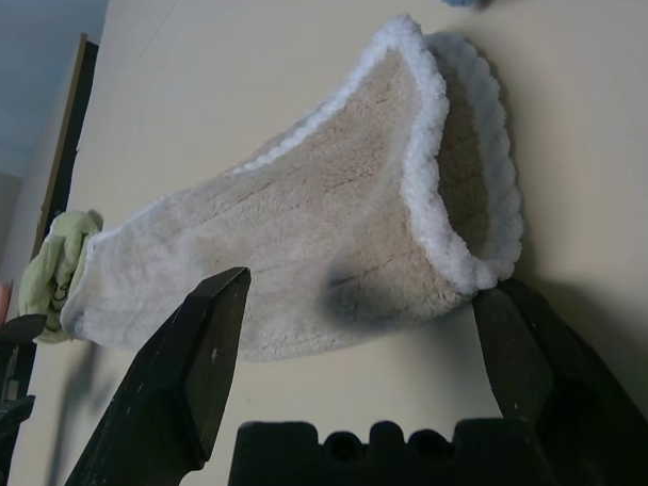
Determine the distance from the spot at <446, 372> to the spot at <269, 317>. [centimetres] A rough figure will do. 8
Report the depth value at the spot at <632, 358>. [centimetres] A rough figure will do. 10
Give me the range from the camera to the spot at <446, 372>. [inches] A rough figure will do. 5
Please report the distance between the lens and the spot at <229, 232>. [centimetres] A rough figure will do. 21
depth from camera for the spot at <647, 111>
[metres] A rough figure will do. 0.11
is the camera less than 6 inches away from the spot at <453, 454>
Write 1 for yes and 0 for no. 1
